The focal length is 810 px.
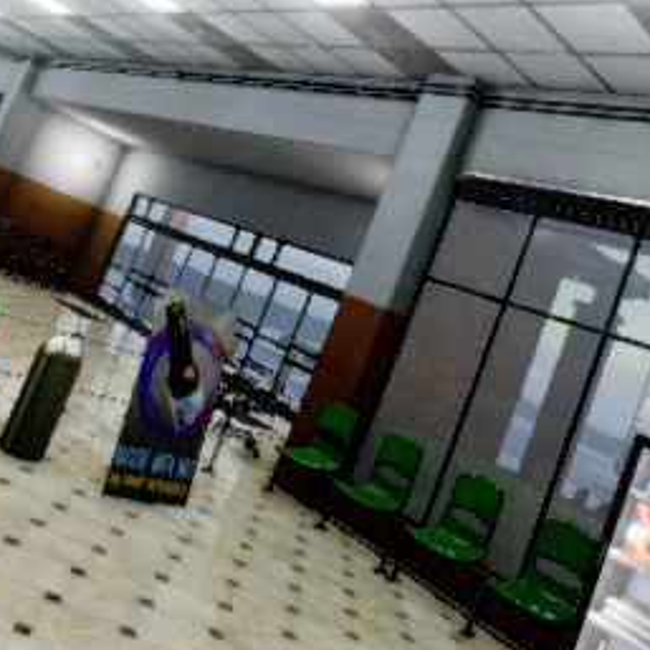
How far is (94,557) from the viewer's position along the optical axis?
5.33 m

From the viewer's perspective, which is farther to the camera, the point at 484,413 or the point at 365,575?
the point at 484,413

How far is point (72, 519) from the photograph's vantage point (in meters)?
5.78

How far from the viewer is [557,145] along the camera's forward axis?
26.8ft

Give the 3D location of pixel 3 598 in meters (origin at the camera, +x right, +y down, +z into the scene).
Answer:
(-1.66, 1.35, 4.36)

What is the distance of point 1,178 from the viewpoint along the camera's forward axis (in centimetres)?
1815

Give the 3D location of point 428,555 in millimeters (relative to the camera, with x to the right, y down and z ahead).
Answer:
(951, 2075, 8107)

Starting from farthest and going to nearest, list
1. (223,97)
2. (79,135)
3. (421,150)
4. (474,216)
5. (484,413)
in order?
(79,135) > (223,97) > (484,413) > (474,216) > (421,150)

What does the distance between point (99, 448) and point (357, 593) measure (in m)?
2.69

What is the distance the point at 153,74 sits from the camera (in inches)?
557

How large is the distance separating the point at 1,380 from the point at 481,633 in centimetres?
530

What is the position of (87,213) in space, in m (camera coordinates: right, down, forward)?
(-6.06, -2.91, 20.10)

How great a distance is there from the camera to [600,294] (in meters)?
12.9

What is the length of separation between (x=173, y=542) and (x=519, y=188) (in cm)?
472

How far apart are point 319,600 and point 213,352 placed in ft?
7.02

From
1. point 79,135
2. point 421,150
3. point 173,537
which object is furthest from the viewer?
point 79,135

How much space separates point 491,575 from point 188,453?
2935mm

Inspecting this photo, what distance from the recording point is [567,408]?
12.8 meters

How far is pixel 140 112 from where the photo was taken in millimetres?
14165

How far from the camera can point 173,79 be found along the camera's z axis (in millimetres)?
13702

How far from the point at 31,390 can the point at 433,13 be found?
498 centimetres

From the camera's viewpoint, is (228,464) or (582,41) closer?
(582,41)

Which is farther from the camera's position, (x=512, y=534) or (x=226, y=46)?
(x=226, y=46)
